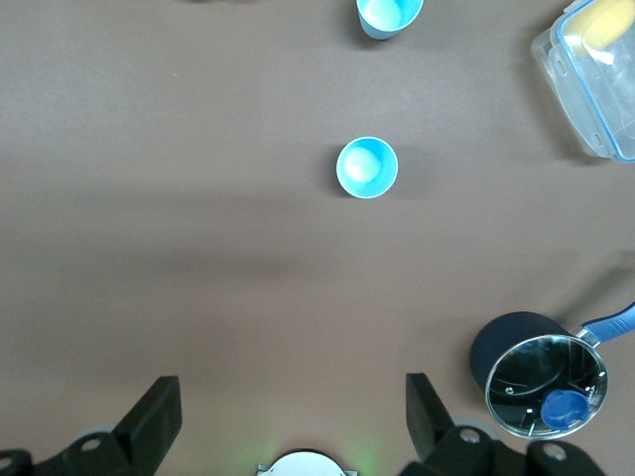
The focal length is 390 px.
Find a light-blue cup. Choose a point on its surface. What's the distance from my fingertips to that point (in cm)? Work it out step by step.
Where the fingertips would meet: at (294, 379), depth ≈ 16.4 cm
Light-blue cup: at (367, 168), depth ≈ 55.1 cm
Forward = object depth - fingertip depth = 55.1 - 16.4 = 38.7 cm
Right of the fingertips ≈ 7.9 cm
Down from the fingertips ≈ -16.2 cm
Distance = √(forward² + right² + down²) = √(38.7² + 7.9² + (-16.2)²) = 42.7 cm
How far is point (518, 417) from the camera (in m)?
0.556
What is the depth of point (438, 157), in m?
0.555
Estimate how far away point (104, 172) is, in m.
0.580
